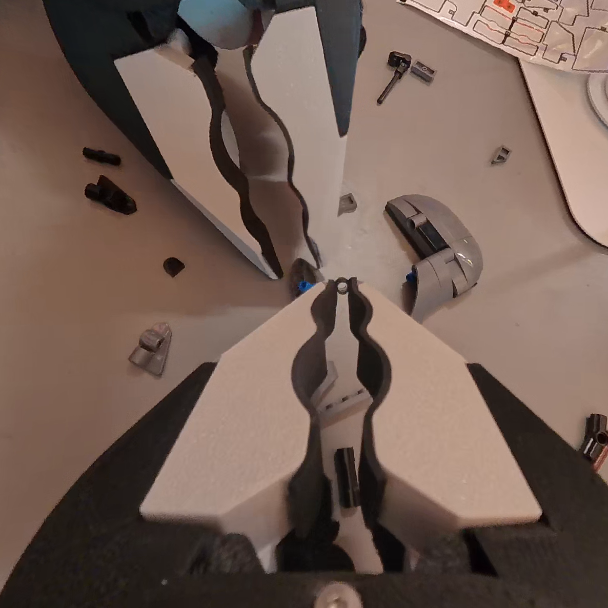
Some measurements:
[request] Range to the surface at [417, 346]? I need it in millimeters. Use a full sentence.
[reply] Along the camera's viewing axis, the surface at [417, 346] is 97 mm out.
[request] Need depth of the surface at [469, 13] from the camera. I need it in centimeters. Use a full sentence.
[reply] The depth of the surface at [469, 13] is 30.0 cm.
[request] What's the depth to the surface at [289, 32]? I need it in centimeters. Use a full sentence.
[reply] In this image, the depth of the surface at [289, 32] is roughly 13.7 cm.
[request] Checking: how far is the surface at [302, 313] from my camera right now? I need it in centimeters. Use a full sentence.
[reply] The distance from the camera to the surface at [302, 313] is 11.2 cm.
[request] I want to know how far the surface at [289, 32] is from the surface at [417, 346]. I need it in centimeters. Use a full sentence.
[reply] The Euclidean distance from the surface at [289, 32] to the surface at [417, 346] measures 10.9 cm.
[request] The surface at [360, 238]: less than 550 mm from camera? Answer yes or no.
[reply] yes
